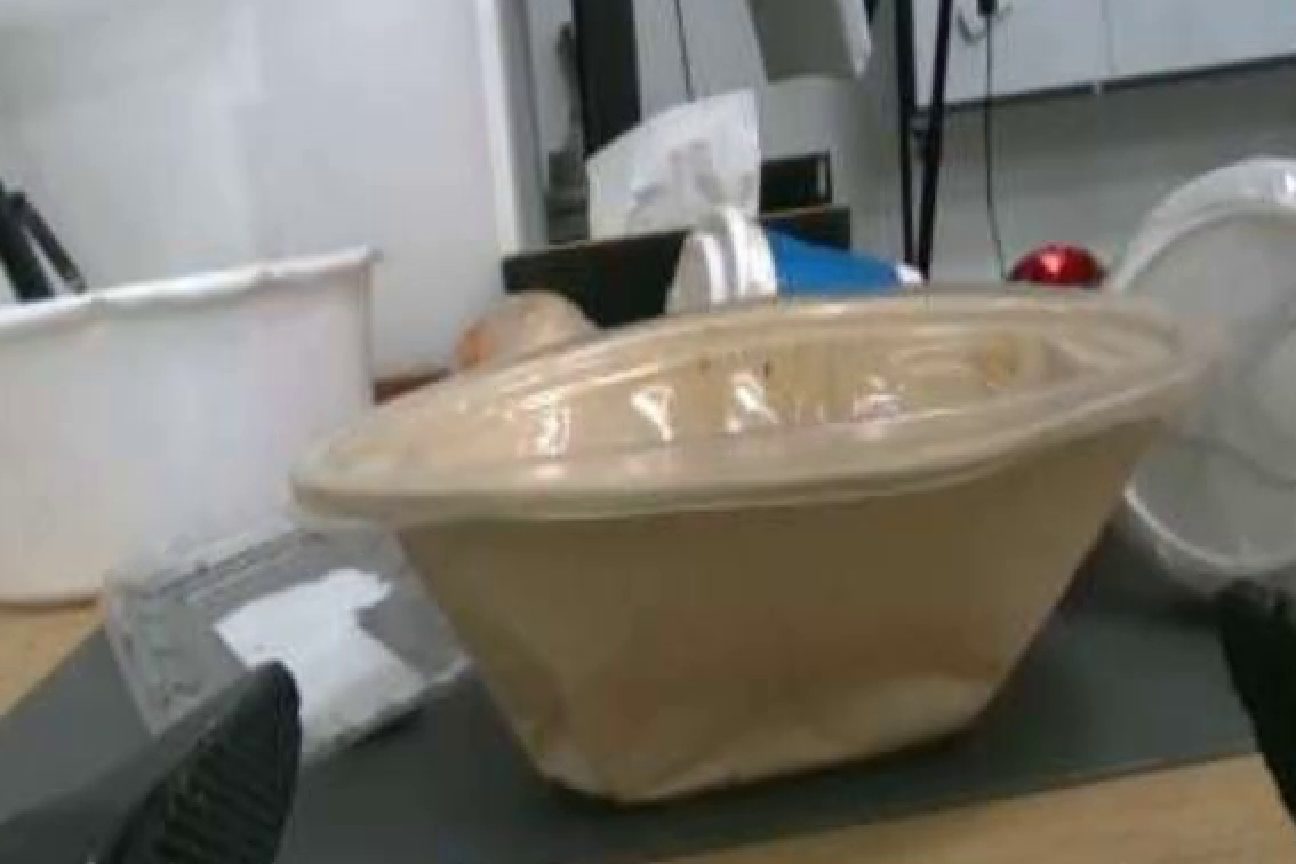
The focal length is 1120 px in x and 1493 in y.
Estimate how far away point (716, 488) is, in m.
0.176
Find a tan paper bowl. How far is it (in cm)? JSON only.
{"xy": [746, 542], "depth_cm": 19.2}
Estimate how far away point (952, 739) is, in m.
0.243
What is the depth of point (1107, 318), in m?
0.262
